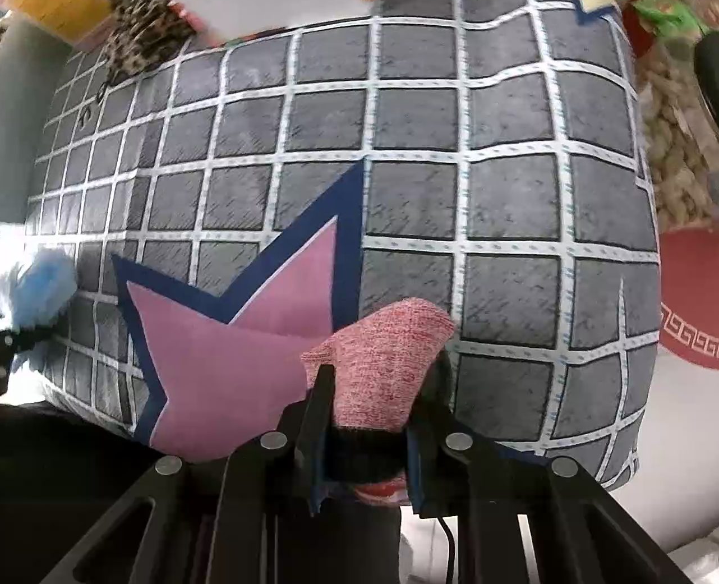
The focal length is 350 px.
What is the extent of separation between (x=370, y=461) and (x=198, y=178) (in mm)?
151

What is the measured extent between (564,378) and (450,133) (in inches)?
4.18

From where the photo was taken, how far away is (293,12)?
134 mm

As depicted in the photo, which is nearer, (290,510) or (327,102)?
(290,510)

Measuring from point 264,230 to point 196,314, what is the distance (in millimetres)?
53

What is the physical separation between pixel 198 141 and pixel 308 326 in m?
0.12

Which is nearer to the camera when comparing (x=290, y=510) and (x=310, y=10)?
(x=290, y=510)

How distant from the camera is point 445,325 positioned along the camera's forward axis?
3.91 inches

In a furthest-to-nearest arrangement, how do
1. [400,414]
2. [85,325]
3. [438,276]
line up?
1. [85,325]
2. [438,276]
3. [400,414]

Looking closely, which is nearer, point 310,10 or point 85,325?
point 310,10

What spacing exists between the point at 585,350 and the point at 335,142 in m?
0.13

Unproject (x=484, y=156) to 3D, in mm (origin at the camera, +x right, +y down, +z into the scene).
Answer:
(49, -53, 123)

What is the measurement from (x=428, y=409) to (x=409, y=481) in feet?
0.08

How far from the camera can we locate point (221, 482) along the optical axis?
0.07 metres

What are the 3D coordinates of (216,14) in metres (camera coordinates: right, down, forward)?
(-0.077, -0.146, 0.127)

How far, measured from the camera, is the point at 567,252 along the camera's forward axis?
0.351 feet

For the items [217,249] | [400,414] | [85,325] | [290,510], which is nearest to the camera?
[290,510]

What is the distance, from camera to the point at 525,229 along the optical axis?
0.12m

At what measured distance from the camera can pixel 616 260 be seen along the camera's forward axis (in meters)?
0.10

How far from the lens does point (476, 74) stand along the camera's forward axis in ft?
0.41

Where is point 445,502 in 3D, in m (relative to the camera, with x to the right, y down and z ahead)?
(0.018, 0.046, 0.064)

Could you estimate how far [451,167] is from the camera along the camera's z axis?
0.13 metres

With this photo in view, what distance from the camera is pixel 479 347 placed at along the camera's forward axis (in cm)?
12.1
